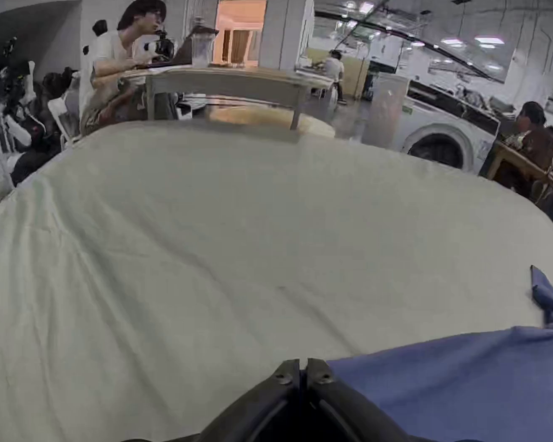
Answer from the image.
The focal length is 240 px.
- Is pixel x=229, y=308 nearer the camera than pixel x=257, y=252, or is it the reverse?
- Pixel x=229, y=308
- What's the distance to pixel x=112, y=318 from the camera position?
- 182 mm
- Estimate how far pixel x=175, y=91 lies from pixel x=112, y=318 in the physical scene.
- 1116 mm
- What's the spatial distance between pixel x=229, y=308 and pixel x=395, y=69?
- 7923 mm
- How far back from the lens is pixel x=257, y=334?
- 191 mm
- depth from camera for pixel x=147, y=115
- 1099 mm
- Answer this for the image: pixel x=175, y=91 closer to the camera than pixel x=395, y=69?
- Yep
